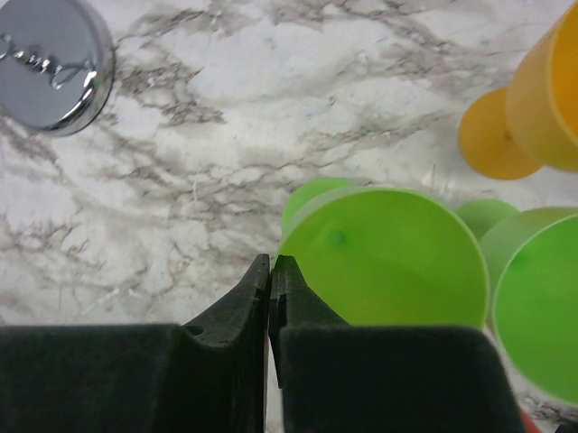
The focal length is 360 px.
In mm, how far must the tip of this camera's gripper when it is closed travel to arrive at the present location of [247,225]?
200

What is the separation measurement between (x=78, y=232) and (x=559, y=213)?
42.6cm

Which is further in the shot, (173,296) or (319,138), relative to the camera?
(173,296)

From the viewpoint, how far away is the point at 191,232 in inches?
14.17

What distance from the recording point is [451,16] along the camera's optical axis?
0.289 m

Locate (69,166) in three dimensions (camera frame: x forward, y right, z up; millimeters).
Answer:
(386, -242, 57)

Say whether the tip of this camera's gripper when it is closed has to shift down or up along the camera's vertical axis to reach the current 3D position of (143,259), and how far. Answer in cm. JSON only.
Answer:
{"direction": "down", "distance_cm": 2.5}

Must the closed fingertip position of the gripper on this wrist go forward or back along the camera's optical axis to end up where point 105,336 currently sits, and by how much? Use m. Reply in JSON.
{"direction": "back", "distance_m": 0.115}

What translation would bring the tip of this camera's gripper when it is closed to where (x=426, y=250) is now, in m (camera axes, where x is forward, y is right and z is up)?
(0.019, 0.071, 0.003)

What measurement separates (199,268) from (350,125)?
20.3 centimetres

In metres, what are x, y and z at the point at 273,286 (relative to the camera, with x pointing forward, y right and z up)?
(0.108, -0.005, -0.021)

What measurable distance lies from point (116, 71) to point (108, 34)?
37 millimetres

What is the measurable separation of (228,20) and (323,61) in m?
0.100

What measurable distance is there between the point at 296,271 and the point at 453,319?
79 millimetres

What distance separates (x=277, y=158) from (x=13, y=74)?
29.6cm

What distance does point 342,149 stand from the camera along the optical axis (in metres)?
0.318

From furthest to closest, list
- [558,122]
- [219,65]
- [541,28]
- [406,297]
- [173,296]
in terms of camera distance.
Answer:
1. [173,296]
2. [219,65]
3. [541,28]
4. [406,297]
5. [558,122]

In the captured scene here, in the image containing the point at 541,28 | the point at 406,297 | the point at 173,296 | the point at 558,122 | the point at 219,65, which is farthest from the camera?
the point at 173,296

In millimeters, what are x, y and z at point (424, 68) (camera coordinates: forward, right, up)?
(297, 113, 126)

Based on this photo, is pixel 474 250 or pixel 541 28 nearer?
pixel 474 250

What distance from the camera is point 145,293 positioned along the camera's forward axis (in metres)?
0.379

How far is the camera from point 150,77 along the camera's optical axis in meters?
0.354

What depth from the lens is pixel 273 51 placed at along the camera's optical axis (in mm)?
324

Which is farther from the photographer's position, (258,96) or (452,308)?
(258,96)

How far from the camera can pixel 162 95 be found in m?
0.353

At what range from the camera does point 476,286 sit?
0.470 ft

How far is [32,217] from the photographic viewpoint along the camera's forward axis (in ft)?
1.326
